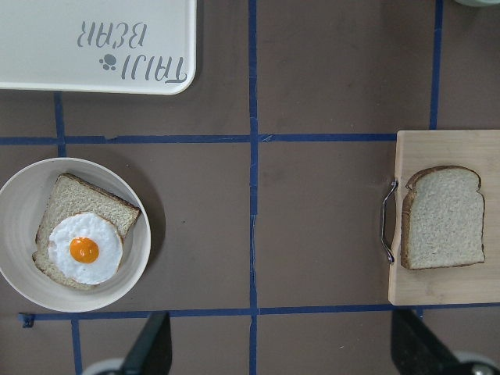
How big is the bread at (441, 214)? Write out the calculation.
True size ≈ 13.4 cm
Opposite edges: (441, 166), (443, 266)
Apparent size = √((443 − 441)² + (266 − 166)²) = 100 px
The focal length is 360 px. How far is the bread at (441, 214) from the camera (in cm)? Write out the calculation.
Depth = focal length × true size / apparent size = 360 × 13.4 / 100 = 48.2 cm
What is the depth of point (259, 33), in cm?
45.1
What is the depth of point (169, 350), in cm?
14.6
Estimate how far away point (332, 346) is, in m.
0.52
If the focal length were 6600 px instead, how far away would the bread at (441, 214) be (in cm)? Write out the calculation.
Depth = focal length × true size / apparent size = 6600 × 13.4 / 100 = 884.4 cm
